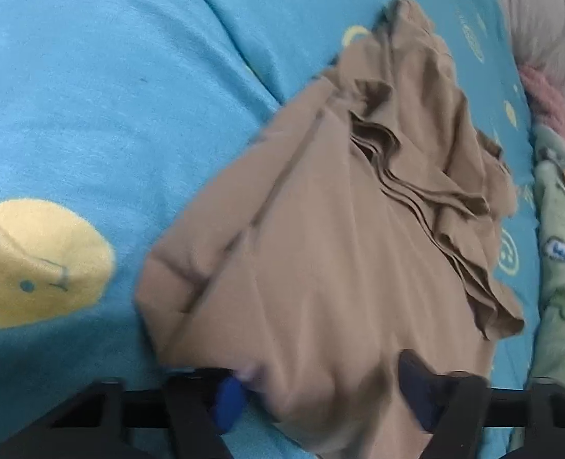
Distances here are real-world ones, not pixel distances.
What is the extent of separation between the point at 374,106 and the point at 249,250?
5.66 inches

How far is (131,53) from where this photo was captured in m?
0.163

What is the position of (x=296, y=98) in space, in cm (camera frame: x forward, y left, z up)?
(21.4, -0.7, 7.6)

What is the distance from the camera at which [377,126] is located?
0.701 feet

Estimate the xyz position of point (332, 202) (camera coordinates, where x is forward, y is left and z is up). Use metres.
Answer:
(0.176, -0.023, 0.012)

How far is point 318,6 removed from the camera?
10.78 inches

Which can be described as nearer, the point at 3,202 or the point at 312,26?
the point at 3,202

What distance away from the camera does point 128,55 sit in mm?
162

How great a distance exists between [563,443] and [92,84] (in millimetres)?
200

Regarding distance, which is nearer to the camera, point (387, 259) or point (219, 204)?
point (219, 204)

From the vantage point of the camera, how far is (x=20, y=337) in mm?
109

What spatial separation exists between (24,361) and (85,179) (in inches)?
2.88

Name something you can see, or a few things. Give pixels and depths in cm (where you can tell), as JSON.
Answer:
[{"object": "blue smiley bedsheet", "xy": [66, 86], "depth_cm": 14.1}, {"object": "tan garment", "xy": [352, 255]}, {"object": "grey pillow", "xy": [531, 6], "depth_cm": 73.9}]

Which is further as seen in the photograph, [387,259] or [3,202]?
[387,259]

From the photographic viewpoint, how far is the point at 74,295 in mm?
126

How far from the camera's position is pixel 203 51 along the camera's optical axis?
190 millimetres

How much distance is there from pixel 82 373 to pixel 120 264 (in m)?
0.044

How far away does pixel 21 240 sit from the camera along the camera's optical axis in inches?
4.65
